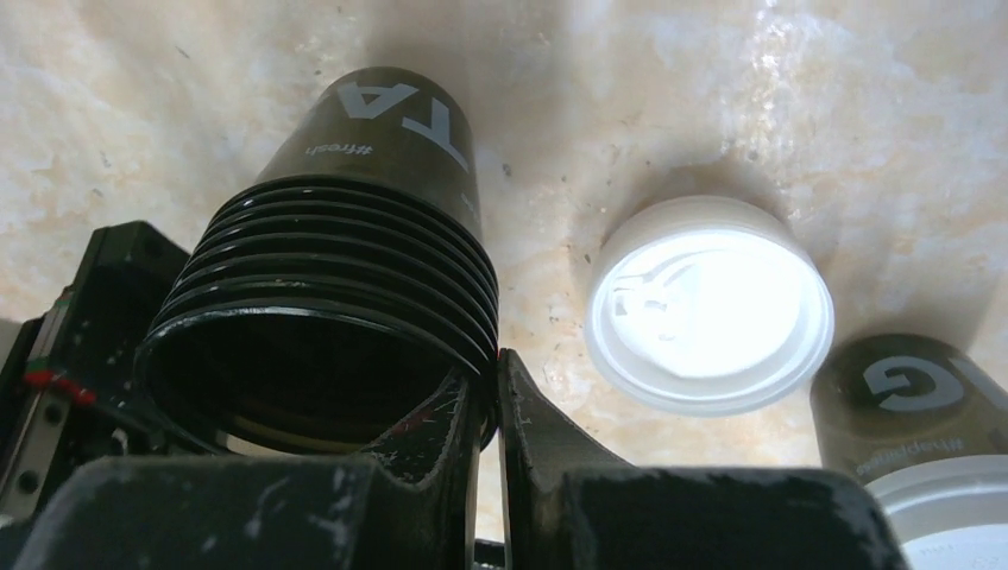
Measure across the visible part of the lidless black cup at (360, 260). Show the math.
Real span ≈ 7.6 cm
Edges: (189, 260), (489, 260)
Apparent span = 489 - 189 = 300 px
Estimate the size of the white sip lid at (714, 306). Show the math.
Real span ≈ 9.0 cm
Edges: (592, 289), (833, 324)
Apparent span = sqrt((833 - 592)^2 + (324 - 289)^2) = 244 px
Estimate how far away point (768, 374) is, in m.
0.21
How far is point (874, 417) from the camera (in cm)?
19.3
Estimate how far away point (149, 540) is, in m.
0.03
